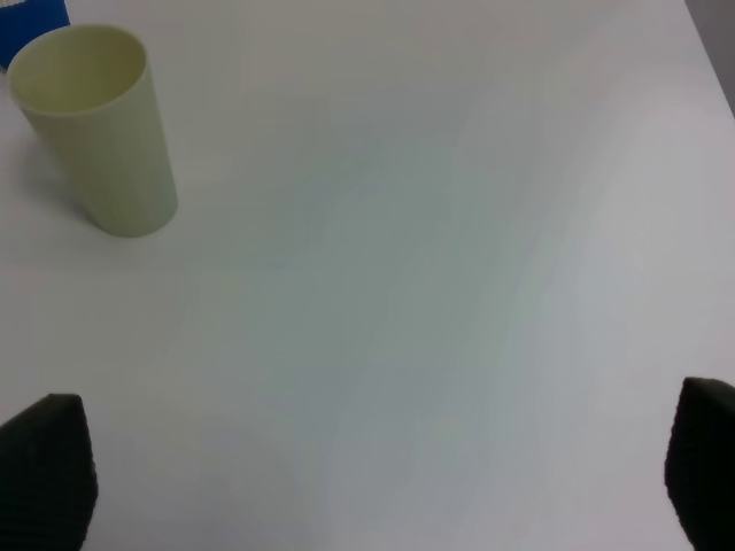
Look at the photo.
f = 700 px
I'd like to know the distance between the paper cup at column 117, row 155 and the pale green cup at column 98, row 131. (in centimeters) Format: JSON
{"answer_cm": 2.6}

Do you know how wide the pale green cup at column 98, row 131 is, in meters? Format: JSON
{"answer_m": 0.063}

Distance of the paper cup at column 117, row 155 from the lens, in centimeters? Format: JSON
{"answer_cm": 38.8}

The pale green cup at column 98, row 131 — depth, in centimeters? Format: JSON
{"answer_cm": 36.4}

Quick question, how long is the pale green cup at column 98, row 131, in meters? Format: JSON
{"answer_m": 0.130}

